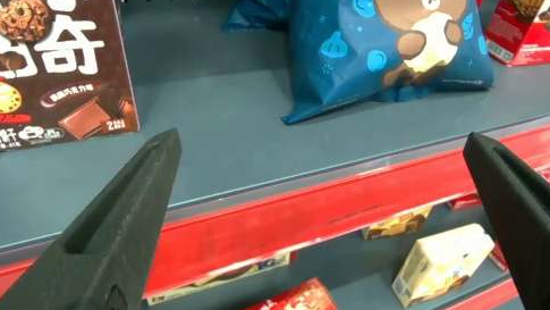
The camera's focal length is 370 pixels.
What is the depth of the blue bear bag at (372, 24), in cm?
28.4
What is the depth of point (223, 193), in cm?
21.7
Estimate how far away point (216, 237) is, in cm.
21.2
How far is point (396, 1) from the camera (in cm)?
25.8
